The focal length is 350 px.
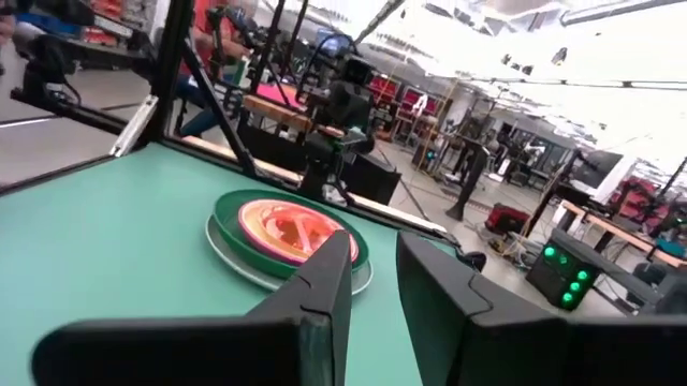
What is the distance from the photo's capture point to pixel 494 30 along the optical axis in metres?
4.994

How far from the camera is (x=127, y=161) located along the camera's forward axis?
629 mm

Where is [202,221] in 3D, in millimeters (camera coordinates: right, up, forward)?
(-209, -42, 529)

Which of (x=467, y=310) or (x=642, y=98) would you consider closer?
(x=467, y=310)

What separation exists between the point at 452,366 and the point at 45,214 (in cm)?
50.2

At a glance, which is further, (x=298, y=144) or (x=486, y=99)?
(x=486, y=99)

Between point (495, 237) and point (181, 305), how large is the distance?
14.791 feet

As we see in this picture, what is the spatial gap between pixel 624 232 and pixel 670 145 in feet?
5.148

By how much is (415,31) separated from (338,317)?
5.611m

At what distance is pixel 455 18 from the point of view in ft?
16.304

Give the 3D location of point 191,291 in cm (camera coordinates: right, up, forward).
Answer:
(-16.2, -10.6, 38.0)

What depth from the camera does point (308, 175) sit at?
78.0cm

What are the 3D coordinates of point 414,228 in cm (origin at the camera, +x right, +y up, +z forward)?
(18.1, -8.5, 85.2)

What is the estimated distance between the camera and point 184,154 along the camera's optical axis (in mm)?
766

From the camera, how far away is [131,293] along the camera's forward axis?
0.346 meters

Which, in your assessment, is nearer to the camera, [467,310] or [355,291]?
[467,310]

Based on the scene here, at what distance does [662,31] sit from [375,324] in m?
5.154

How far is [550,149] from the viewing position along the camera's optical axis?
492.7 centimetres

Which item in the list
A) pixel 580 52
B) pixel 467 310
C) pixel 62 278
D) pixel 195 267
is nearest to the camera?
pixel 467 310

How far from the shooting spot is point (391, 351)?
0.412 m

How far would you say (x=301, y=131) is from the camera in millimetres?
2036

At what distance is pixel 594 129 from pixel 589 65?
82.7cm

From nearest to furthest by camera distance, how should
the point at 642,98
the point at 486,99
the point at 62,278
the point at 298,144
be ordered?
the point at 62,278, the point at 298,144, the point at 642,98, the point at 486,99
